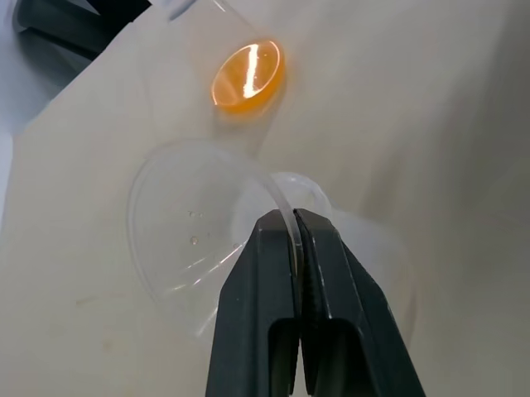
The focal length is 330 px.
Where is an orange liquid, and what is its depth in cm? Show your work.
Location: (251, 76)
Opposite edges: (220, 107), (280, 47)
Apparent span = √((280 - 220)² + (107 - 47)²) = 85 px
True span ≈ 8.1 cm
Depth = focal length × true span / apparent span = 330 × 8.1 / 85 = 31.4 cm
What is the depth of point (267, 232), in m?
0.076
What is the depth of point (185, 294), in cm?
13.7
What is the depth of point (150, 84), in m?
0.443
